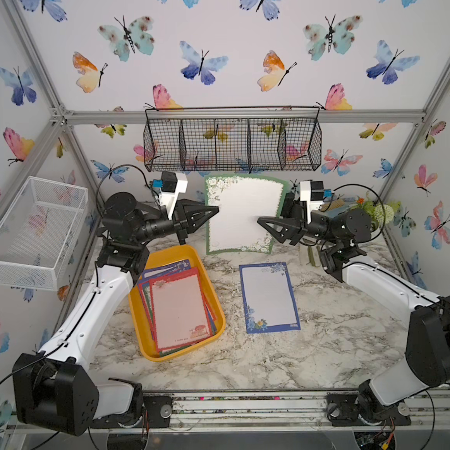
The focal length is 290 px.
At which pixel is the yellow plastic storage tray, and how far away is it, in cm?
(185, 253), 99.3 cm
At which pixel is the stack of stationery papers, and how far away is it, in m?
(174, 289), 0.973 m
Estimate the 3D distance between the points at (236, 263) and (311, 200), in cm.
51.6
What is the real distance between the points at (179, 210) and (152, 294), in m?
0.463
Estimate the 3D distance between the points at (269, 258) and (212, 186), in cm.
53.8
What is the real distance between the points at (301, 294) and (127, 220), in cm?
65.8
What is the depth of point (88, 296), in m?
0.490
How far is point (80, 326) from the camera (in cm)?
45.0
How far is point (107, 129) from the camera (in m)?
1.007
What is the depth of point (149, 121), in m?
0.943
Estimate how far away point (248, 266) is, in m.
1.044
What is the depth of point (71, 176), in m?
1.065
